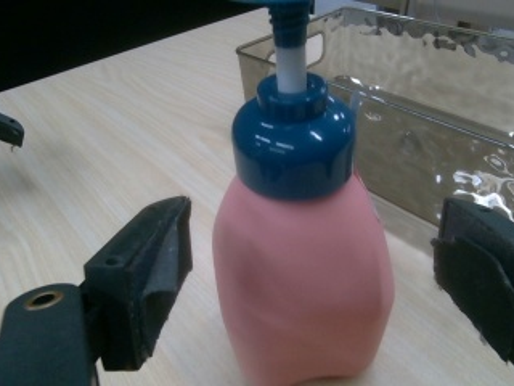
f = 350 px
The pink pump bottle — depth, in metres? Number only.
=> 0.109
